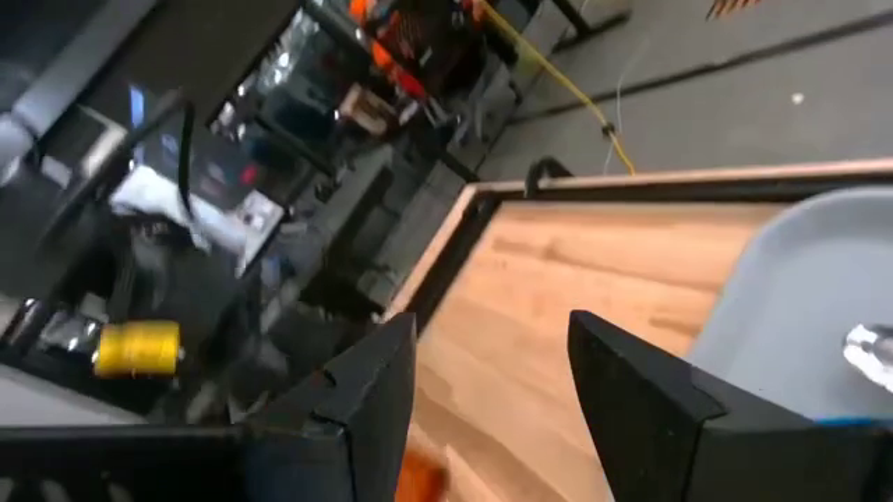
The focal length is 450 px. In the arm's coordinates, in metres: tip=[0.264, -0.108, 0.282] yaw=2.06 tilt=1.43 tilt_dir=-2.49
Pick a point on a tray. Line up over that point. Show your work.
Tray: at (794, 278)
Going straight down, the gripper lands: below the picture
Offset right in the picture: about 0.075 m
Offset up in the picture: about 0.205 m
Picture right, in the arm's axes = (cos(yaw), sin(yaw)) = (cos(2.06), sin(2.06)) = (-0.470, 0.883)
Picture up, in the arm's axes = (-sin(yaw), cos(yaw)) = (-0.883, -0.470)
Move = offset right * picture right + offset up * picture up = 0.075 * (-0.470, 0.883) + 0.205 * (-0.883, -0.470) = (-0.216, -0.030) m
New position = tip + move = (0.264, -0.108) + (-0.216, -0.030) = (0.048, -0.138) m
Distance to move = sqrt((-0.216)^2 + (-0.030)^2) = 0.218 m
Lined up already (within 0.02 m)? 0.218 >= 0.02, so no
